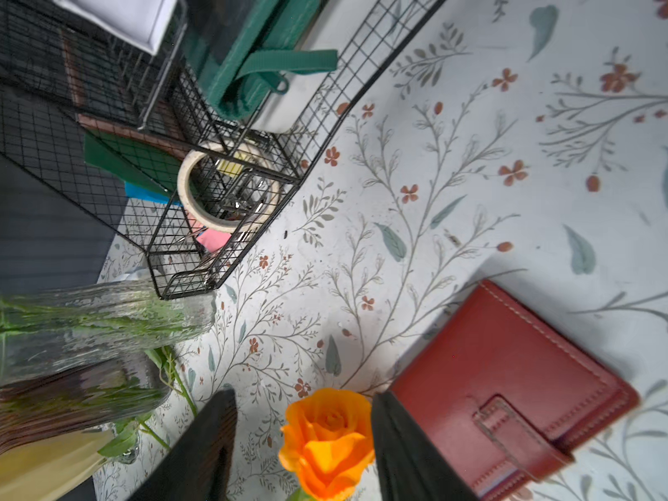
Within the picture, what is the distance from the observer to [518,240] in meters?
0.185

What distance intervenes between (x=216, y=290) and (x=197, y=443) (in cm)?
30.8

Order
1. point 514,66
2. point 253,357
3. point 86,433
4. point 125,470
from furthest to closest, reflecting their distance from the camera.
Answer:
1. point 125,470
2. point 86,433
3. point 253,357
4. point 514,66

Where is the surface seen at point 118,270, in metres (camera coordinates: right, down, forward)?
(-0.451, 0.039, 0.544)

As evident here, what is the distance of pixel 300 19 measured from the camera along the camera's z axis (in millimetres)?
150

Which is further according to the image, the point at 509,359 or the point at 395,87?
the point at 395,87

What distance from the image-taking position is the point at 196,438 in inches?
2.82

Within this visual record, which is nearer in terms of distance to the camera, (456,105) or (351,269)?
(456,105)

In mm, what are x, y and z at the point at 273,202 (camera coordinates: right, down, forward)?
(-63, -46, 280)

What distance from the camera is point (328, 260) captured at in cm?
26.1

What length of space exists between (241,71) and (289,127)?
0.361ft

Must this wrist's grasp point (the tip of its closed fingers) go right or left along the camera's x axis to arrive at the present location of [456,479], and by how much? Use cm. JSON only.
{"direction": "right", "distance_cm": 3.1}

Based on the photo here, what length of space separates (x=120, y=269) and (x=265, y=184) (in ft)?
1.473

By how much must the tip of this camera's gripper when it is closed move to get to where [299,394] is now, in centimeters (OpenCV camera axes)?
(-2.6, 8.4, 18.3)

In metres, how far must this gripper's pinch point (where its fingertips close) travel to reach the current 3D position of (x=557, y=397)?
0.137

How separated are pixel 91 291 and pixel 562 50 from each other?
1.341ft

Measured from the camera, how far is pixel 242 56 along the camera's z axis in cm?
14.8

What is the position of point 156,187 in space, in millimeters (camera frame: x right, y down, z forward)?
(-181, -60, 268)

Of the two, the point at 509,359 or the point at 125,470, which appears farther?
the point at 125,470

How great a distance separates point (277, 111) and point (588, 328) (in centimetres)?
25.0

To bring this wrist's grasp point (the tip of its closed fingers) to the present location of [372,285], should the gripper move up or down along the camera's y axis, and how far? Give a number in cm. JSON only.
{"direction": "up", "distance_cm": 2.2}

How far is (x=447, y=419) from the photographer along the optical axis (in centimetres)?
18.4

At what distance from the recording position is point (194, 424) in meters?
0.076

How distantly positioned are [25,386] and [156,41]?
405 mm

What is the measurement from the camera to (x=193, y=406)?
37.8 centimetres

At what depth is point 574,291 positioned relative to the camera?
6.74 inches

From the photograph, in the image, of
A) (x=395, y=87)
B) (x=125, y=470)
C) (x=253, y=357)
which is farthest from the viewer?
(x=125, y=470)
